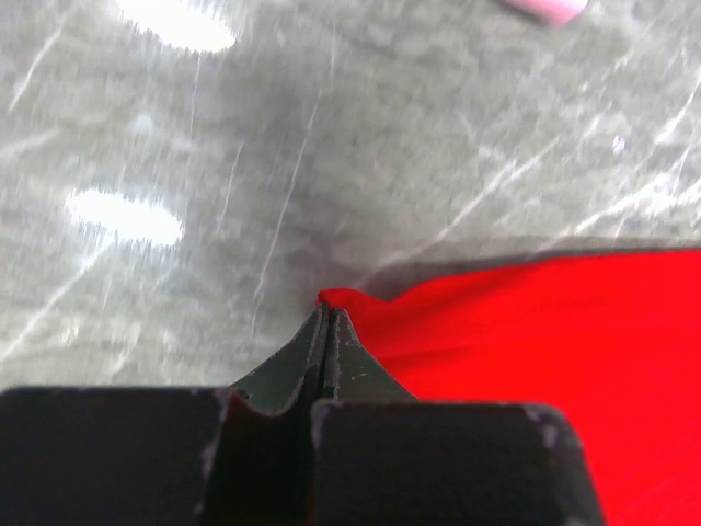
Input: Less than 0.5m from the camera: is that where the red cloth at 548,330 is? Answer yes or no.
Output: yes
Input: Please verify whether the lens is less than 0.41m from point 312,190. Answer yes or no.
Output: yes
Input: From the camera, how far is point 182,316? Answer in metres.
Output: 0.181m
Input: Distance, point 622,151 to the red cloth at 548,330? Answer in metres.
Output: 0.100m
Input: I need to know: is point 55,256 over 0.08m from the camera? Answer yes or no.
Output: yes
